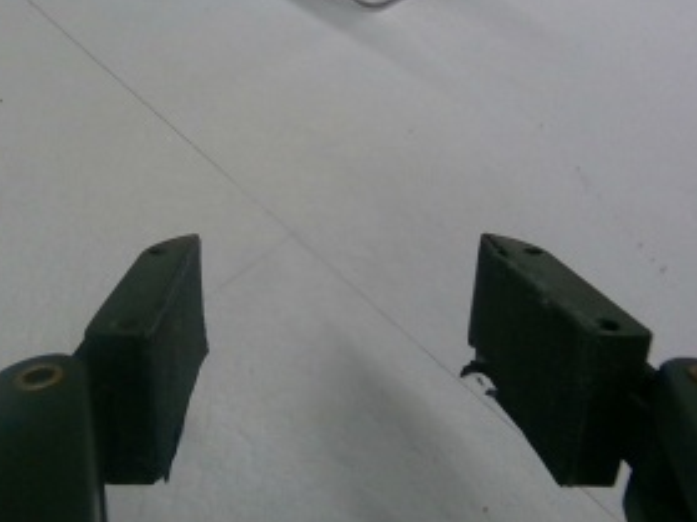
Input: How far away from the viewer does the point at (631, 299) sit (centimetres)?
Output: 16.1 cm
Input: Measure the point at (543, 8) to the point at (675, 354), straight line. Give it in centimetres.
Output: 15.8 cm
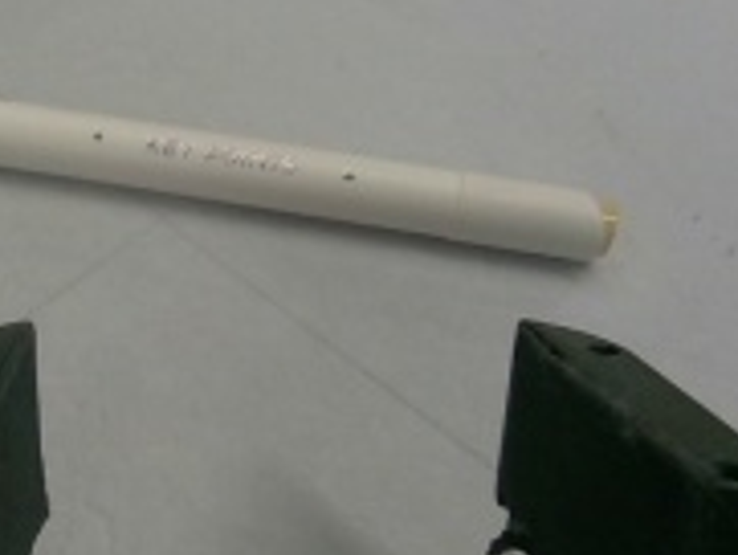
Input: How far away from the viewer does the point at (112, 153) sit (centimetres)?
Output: 16.3 cm
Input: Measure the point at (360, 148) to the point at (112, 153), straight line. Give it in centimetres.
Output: 5.2 cm
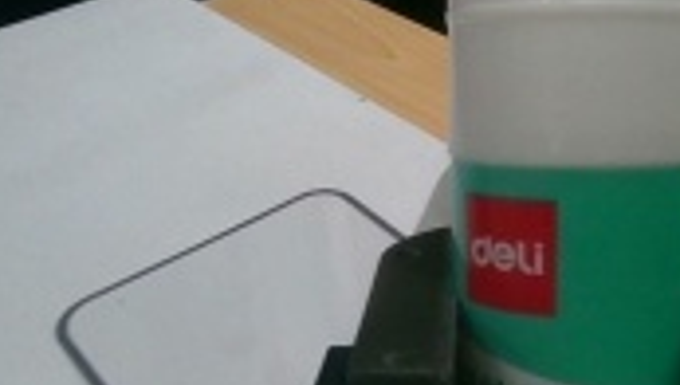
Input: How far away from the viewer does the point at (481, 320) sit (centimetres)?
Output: 8.4 cm
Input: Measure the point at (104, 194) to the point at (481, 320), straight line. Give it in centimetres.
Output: 30.8 cm
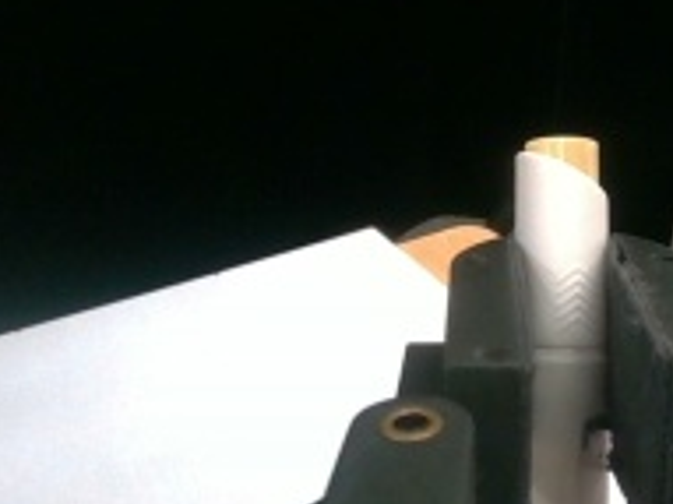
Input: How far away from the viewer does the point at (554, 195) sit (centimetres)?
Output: 8.7 cm
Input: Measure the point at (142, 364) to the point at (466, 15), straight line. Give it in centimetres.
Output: 77.8 cm
